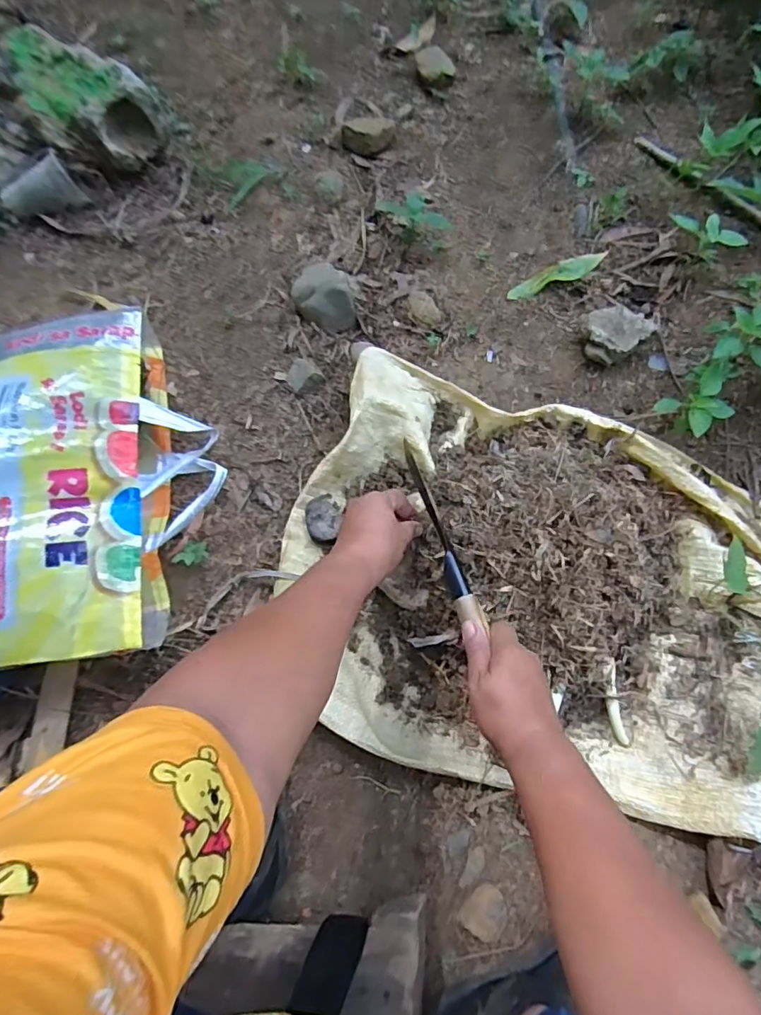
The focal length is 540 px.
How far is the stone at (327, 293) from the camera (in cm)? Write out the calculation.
Edge pixels: (324, 262), (324, 331)
Physical span ≈ 9.5 cm
Span in pixels = 331 - 262 = 69 px
Depth = focal length × physical span / span in pixels = 540 × 9.5 / 69 = 74.3 cm
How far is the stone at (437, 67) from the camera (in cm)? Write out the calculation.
Edge pixels: (435, 44), (435, 89)
Physical span ≈ 7.7 cm
Span in pixels = 89 - 44 = 45 px
Depth = focal length × physical span / span in pixels = 540 × 7.7 / 45 = 92.4 cm
